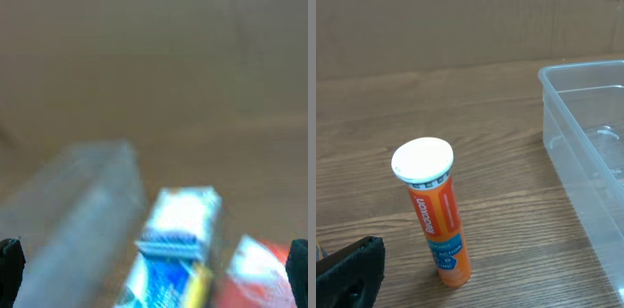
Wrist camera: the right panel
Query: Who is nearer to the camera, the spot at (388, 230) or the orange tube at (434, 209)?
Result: the orange tube at (434, 209)
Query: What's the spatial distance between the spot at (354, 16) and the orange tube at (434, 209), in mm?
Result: 499 mm
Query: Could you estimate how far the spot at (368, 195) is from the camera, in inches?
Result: 13.2 in
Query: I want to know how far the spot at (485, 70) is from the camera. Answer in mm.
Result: 573 mm
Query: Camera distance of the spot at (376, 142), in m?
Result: 0.414 m
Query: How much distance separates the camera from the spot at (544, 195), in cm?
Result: 30.2 cm
